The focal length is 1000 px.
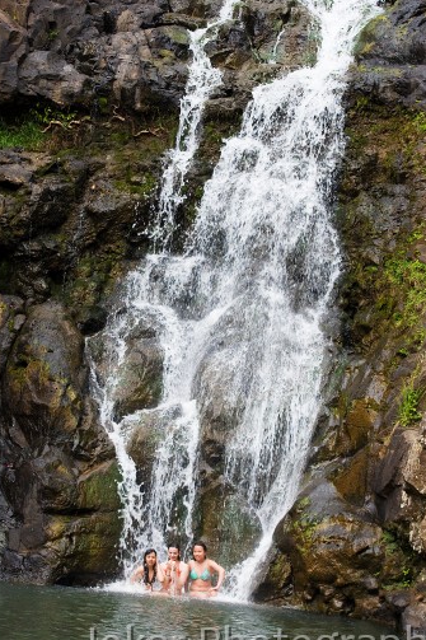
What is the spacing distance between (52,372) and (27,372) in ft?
1.55

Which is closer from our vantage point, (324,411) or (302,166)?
(324,411)

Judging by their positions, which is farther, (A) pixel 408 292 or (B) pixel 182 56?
(B) pixel 182 56

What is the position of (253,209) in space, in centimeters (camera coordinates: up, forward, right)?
(228, 2060, 84)

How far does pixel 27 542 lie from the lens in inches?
652

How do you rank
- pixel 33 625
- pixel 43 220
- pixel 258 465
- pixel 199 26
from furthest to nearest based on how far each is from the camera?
pixel 199 26
pixel 43 220
pixel 258 465
pixel 33 625

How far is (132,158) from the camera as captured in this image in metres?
21.9

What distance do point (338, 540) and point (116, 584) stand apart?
421 centimetres

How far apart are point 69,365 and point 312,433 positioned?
185 inches

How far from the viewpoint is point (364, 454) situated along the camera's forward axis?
50.4ft

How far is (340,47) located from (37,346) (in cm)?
1079

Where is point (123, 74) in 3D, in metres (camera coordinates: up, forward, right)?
(5.55, 22.63, -2.01)

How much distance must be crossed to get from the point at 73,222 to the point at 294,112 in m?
5.38

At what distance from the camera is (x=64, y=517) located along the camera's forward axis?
54.9 feet

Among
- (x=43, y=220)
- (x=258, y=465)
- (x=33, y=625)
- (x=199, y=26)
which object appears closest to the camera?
(x=33, y=625)

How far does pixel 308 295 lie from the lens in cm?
1939

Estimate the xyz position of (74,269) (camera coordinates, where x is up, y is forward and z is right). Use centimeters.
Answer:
(105, 2072, -287)

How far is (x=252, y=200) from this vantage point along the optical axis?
20710 millimetres

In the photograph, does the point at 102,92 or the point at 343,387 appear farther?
the point at 102,92

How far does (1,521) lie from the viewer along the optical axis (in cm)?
1699

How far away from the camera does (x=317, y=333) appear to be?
18.6 m

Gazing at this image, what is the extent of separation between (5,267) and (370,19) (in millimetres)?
10807

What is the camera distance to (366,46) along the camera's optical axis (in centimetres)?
2329
